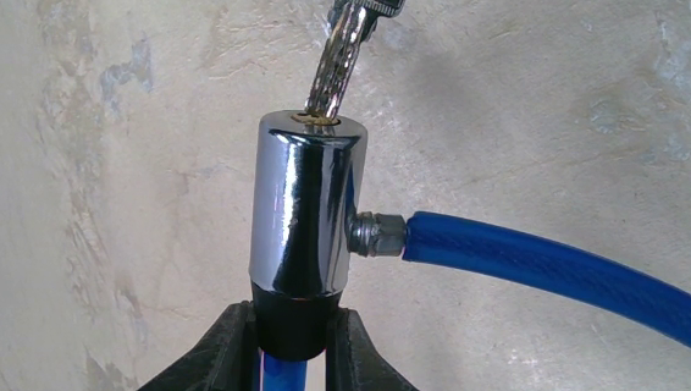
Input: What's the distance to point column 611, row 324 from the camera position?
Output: 193 mm.
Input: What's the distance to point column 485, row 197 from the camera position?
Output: 214 mm.
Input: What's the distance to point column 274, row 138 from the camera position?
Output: 113 mm.
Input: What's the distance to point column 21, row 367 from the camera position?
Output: 452 mm.
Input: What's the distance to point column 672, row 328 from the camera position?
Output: 125 mm.
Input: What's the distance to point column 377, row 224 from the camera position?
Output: 123 mm.
